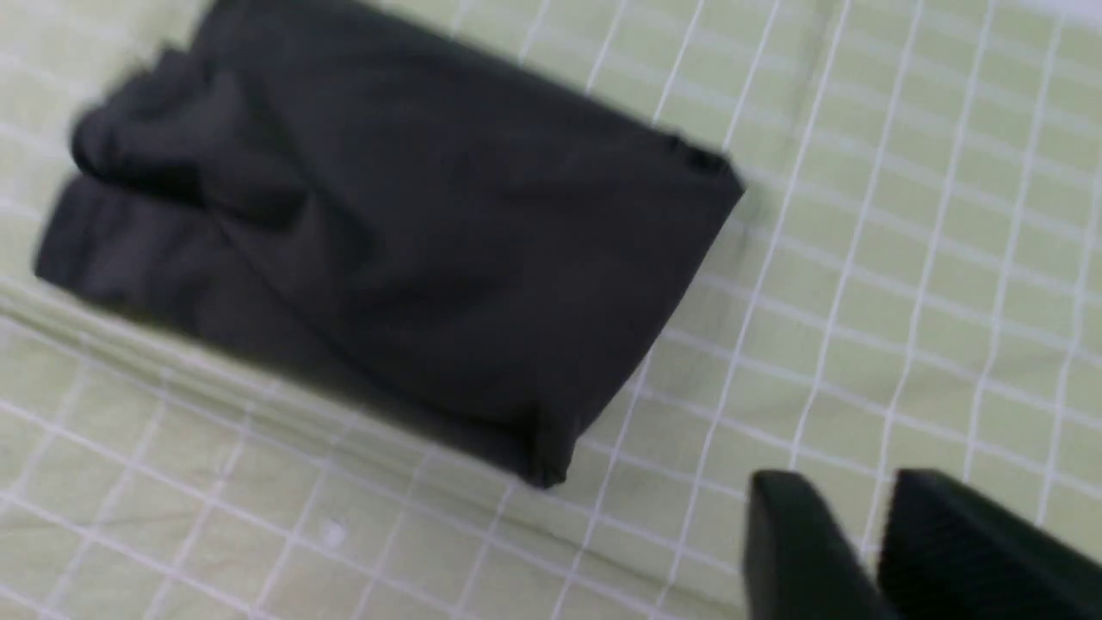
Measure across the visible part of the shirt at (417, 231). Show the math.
Real size ≈ 33.0 cm
Edge pixels: (100, 100), (660, 331)
Size in the image = √((660 − 100)² + (331 − 100)²) = 606 px
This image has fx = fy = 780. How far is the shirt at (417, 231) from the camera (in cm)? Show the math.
Distance from the camera = focal length × real size / size in the image = 780 × 33.0 / 606 = 42.5 cm
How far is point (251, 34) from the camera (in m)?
0.497
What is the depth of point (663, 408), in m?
0.459
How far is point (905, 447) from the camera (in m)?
0.464
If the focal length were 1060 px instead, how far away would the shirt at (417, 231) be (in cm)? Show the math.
Distance from the camera = focal length × real size / size in the image = 1060 × 33.0 / 606 = 57.7 cm
